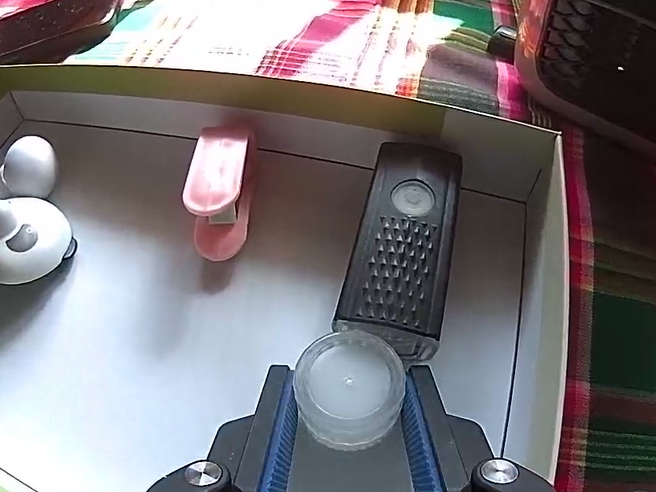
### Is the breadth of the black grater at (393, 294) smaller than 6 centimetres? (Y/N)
Y

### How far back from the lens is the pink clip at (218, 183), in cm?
14.1

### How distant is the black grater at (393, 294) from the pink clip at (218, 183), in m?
0.062

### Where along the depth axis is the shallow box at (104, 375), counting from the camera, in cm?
13.2

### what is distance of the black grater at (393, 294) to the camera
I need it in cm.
12.4

